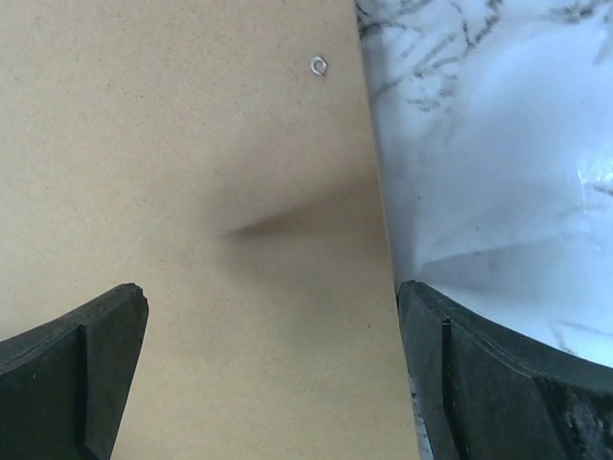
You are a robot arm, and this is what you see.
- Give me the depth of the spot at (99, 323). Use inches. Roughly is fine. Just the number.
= 4
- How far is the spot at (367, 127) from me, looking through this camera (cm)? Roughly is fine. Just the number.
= 14
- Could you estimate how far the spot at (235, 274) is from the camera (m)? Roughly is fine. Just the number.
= 0.18
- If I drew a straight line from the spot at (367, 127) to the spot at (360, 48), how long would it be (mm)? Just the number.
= 23
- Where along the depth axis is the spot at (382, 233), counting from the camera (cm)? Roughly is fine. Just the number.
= 15
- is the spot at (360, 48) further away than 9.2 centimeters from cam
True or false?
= True
